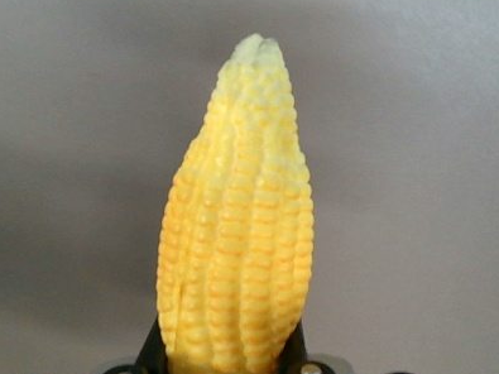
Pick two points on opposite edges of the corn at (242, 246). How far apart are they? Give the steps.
Real size ≈ 3.9 cm
Edges: (161, 240), (311, 251)
Size in pixels = sqrt((311 - 161)^2 + (251 - 240)^2) = 150 px
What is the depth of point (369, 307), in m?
0.319
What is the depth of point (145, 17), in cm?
29.4
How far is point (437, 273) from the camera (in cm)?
30.5
